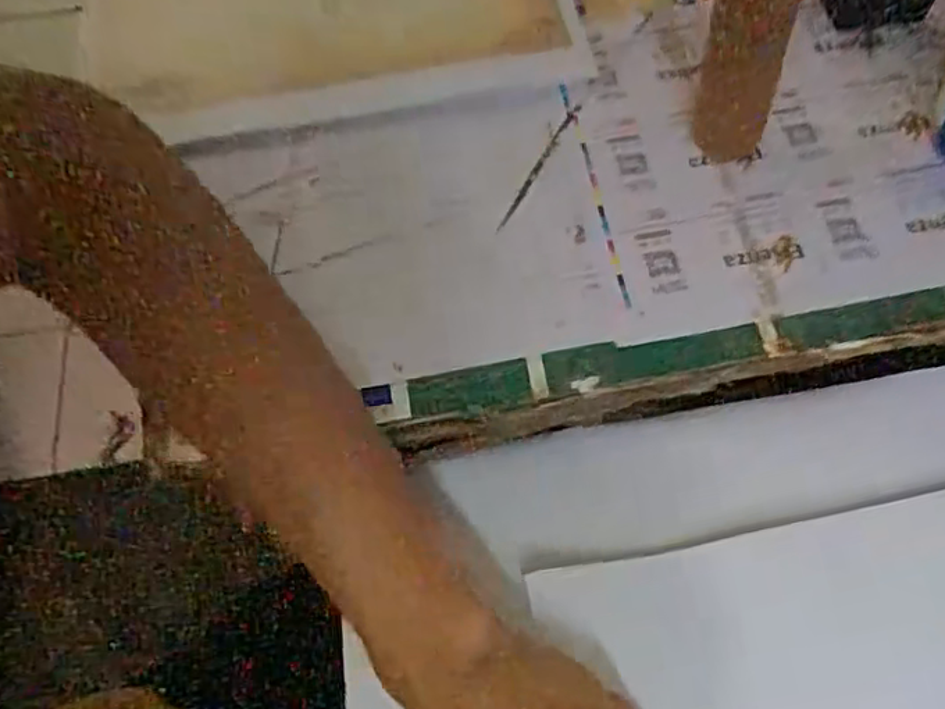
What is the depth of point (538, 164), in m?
0.465
